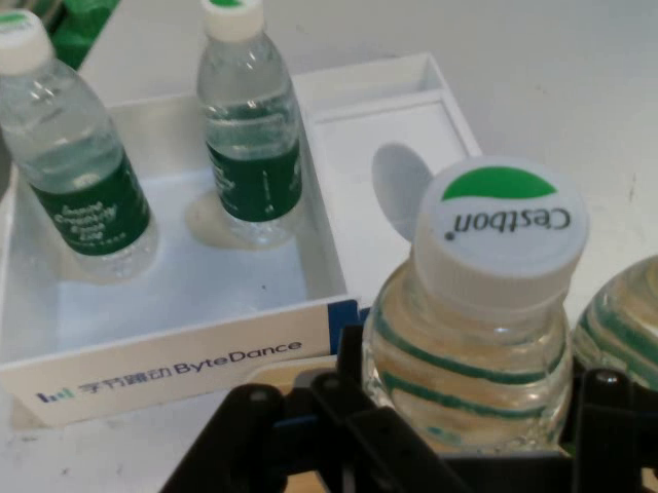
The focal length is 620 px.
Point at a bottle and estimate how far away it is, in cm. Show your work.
Pixel: (63, 141)
Opposite edges: (20, 171), (110, 119)
Size in the image = sqrt((110 - 20)**2 + (171 - 119)**2) = 104 px
Actual size ~ 5.7 cm
Depth = focal length * actual size / size in the image = 620 * 5.7 / 104 = 34.0 cm
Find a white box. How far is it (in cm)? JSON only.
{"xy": [220, 308], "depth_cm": 42.3}
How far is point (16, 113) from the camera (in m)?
0.326
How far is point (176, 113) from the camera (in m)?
0.448
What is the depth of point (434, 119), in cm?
41.9
